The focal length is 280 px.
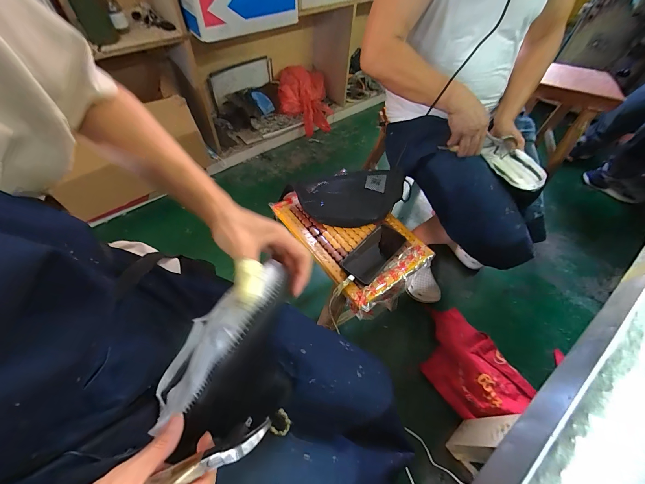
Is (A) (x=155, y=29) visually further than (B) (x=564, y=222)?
No

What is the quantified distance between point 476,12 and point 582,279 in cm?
115.5

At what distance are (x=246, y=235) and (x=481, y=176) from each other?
0.673 metres

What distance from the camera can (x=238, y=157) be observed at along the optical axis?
4.901 feet

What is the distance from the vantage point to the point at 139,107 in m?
0.355

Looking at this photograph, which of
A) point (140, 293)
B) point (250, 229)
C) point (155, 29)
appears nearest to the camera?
point (250, 229)

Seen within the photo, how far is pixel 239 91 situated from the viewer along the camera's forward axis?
5.000ft

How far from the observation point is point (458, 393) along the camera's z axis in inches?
34.95

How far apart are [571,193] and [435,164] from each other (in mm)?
1250

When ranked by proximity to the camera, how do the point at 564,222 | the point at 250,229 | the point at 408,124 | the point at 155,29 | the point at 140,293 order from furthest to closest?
the point at 564,222 > the point at 155,29 > the point at 408,124 > the point at 140,293 > the point at 250,229

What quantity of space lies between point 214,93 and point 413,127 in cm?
111.1

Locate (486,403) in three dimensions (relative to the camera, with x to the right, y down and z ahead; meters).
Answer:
(0.500, 0.491, 0.855)

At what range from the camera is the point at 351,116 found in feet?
5.716

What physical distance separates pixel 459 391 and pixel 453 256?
0.543 metres

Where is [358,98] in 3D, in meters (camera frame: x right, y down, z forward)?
(0.226, -0.909, 1.782)

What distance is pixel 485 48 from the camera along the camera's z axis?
675mm

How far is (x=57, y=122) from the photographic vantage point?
26.8 cm

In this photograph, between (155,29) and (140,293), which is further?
(155,29)

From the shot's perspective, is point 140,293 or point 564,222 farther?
point 564,222

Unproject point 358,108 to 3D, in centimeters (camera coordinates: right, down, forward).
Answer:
(22.8, -84.5, 177.5)

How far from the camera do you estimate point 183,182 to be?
349 mm

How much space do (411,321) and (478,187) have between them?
54.1 cm

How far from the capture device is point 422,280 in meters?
1.053
